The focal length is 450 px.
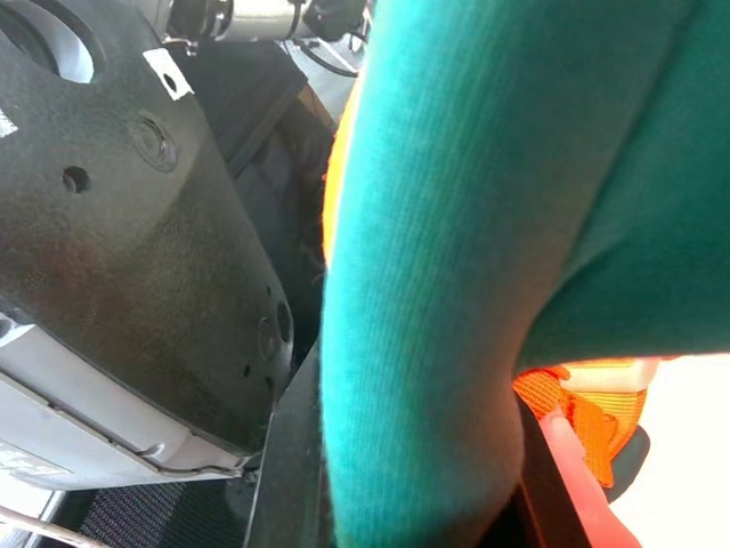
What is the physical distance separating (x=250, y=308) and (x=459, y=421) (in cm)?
19.8

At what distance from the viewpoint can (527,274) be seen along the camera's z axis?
0.063 meters

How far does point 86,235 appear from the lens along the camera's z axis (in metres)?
0.155

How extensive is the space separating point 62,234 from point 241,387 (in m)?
0.117

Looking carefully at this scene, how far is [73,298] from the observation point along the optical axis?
0.150 meters

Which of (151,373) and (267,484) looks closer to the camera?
(267,484)

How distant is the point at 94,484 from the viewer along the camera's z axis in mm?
195

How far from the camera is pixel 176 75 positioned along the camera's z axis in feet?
0.714

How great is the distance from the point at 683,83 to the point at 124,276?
0.172 metres

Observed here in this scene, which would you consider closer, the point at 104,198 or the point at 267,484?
the point at 267,484

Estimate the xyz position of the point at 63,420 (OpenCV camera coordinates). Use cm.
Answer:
(-10.7, 5.3, 16.2)

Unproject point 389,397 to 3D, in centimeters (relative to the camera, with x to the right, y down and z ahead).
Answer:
(0.4, 1.7, 6.1)

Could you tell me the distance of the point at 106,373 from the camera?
0.536 ft

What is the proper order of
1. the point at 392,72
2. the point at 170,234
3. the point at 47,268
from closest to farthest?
the point at 392,72, the point at 47,268, the point at 170,234

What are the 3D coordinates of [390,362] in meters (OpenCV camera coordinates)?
(0.004, 0.012, 0.060)

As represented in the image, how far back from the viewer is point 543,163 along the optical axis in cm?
5.6

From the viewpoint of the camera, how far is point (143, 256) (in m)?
0.176

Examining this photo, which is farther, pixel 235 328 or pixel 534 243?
pixel 235 328

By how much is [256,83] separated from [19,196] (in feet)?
1.575

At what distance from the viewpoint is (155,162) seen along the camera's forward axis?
189mm

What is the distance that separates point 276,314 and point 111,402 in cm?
12.4

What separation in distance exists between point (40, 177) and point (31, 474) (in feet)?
0.405

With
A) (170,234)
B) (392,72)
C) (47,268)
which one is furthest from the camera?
(170,234)
